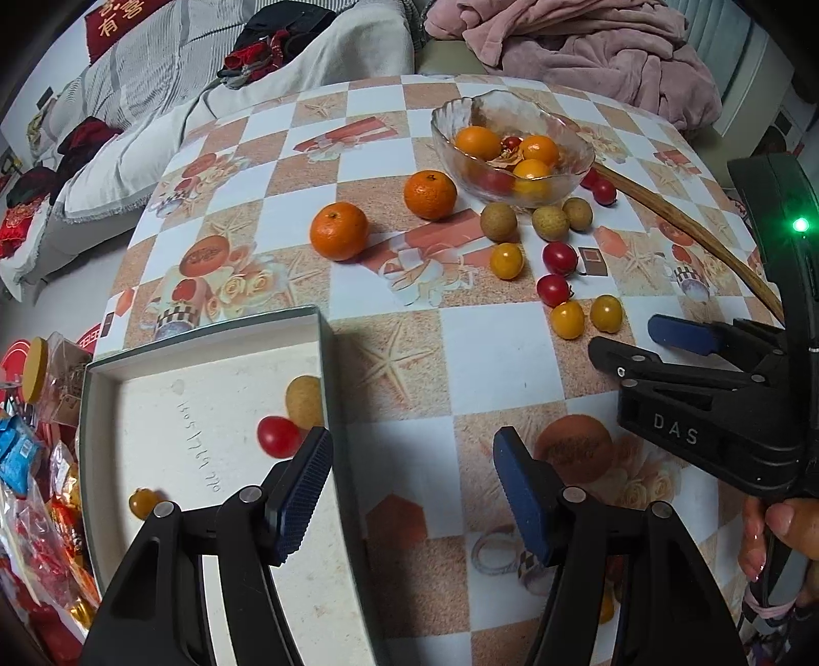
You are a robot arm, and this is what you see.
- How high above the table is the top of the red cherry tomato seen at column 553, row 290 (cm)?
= 1.6
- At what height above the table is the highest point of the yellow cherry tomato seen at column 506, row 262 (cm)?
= 1.8
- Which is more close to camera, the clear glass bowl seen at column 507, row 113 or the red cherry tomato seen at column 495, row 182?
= red cherry tomato
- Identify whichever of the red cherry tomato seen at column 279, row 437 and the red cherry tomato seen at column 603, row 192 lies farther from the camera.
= red cherry tomato seen at column 603, row 192
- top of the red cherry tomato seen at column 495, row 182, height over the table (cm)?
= 4.1
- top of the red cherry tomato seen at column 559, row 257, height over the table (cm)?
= 1.9
